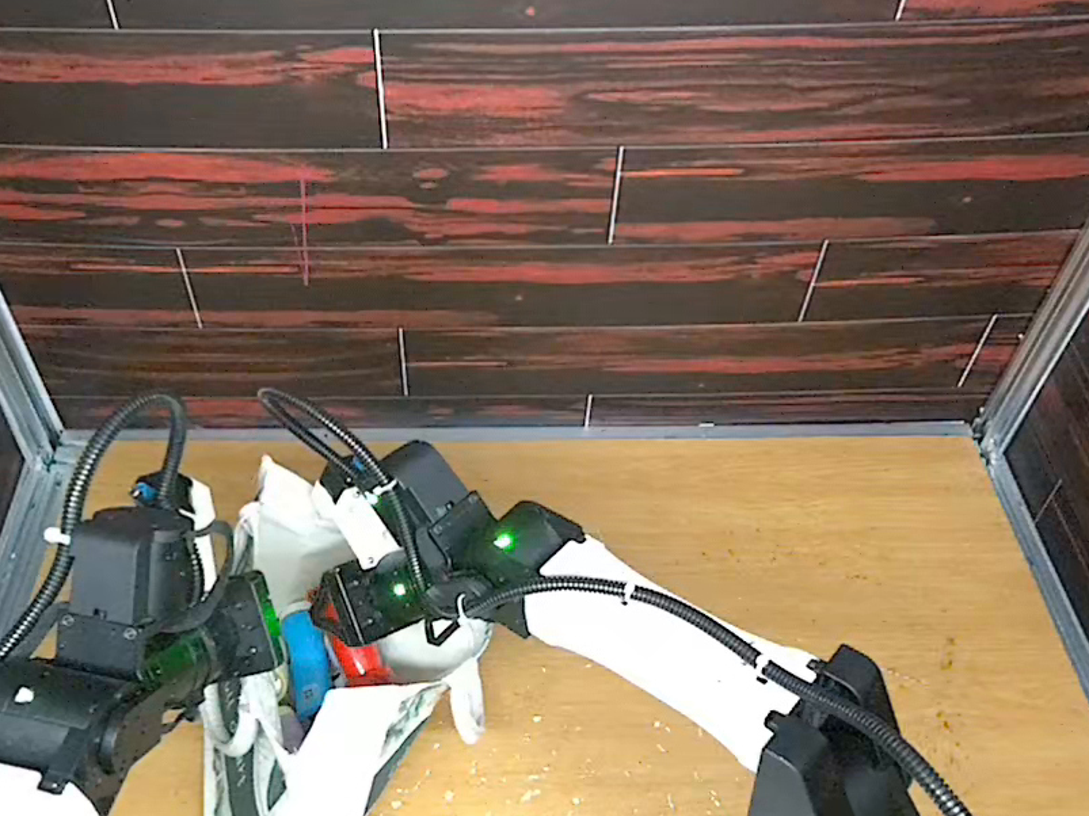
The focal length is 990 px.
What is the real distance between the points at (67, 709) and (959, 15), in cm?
90.6
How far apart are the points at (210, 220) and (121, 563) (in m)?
0.576
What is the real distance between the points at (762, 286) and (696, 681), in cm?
63.2
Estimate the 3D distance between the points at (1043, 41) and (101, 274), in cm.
93.0
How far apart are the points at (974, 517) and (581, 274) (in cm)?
54.6
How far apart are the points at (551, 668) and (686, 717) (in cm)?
41.8
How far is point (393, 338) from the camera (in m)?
1.128
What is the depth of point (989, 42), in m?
0.875
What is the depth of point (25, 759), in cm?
48.1
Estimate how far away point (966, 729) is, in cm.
97.5
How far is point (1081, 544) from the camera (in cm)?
108.9
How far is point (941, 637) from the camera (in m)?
1.039
